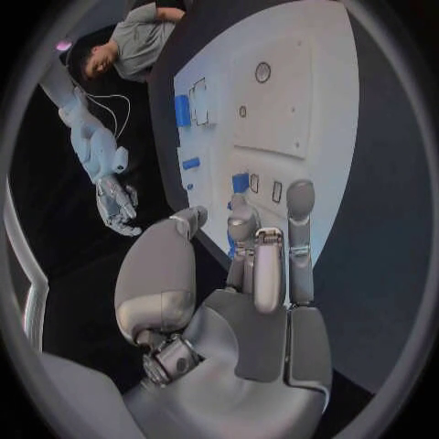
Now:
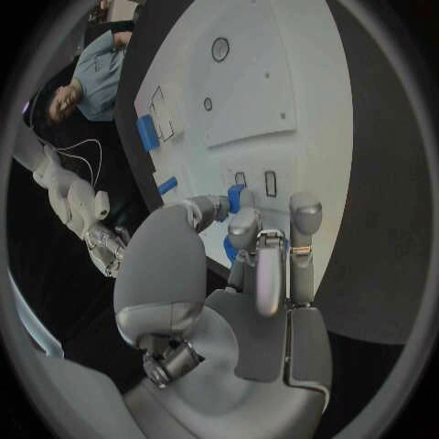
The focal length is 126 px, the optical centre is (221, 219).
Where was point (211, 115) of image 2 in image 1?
[243, 121]
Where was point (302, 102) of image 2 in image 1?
[314, 139]
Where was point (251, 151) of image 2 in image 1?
[268, 162]
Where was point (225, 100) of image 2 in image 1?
[257, 114]
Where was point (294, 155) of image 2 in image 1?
[300, 176]
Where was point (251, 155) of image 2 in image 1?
[267, 164]
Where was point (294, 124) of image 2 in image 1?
[305, 154]
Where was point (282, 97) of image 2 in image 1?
[300, 130]
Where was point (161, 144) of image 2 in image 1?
[193, 125]
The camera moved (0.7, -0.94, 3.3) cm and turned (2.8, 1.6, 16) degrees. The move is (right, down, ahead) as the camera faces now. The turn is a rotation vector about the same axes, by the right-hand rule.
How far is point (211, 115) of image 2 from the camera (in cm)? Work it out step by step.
In image 1: (243, 121)
Lens distortion: too large to triangulate
Estimated depth ≈ 12.0 cm
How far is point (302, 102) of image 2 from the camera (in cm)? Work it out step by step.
In image 1: (314, 139)
Lens distortion: too large to triangulate
Estimated depth ≈ 7.0 cm
